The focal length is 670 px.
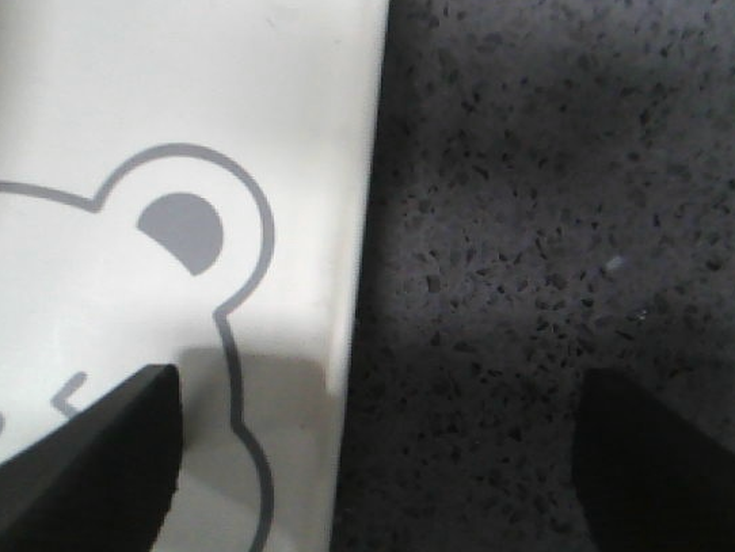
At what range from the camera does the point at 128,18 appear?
13.1cm

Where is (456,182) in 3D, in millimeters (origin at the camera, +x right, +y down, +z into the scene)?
(17, -18, 130)

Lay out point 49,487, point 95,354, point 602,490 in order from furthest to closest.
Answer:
point 95,354 > point 602,490 > point 49,487

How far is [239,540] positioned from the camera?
0.127 m

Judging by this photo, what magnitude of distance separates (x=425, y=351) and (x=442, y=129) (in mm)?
43

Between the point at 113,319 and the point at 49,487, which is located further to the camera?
the point at 113,319

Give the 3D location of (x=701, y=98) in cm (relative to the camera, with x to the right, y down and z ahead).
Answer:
(6.5, -3.4, 12.8)

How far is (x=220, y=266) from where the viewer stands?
0.128m

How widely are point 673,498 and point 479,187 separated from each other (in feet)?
0.213

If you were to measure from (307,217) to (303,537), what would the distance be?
0.059 meters

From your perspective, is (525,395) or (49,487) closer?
(49,487)

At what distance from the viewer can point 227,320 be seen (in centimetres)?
12.8

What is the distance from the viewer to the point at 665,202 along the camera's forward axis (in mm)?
128

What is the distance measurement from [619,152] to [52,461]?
10.8 cm

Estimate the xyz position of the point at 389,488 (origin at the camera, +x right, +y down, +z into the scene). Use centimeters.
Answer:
(0.4, 4.0, 13.0)

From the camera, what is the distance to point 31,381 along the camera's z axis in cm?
12.9

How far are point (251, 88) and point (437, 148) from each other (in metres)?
0.038

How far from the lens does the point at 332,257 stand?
126 millimetres

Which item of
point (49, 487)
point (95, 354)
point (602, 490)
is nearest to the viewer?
point (49, 487)

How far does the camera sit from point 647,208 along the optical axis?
12.8 centimetres

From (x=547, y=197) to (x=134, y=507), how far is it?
3.49 inches

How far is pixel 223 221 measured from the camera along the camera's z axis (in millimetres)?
128

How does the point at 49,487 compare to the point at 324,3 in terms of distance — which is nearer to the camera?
the point at 49,487
